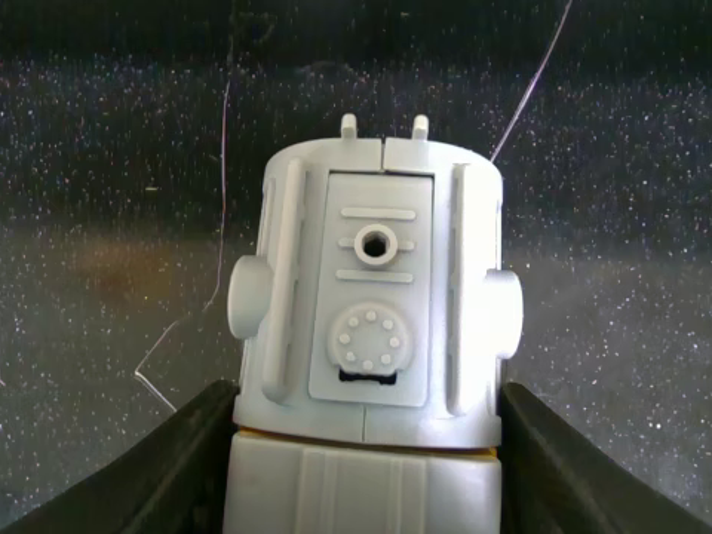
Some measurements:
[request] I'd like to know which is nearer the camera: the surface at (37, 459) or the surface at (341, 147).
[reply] surface at (341, 147)
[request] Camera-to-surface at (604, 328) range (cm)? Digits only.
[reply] 14.4
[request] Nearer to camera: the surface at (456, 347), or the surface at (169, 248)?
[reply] surface at (456, 347)
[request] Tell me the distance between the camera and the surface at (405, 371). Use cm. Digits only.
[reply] 7.9
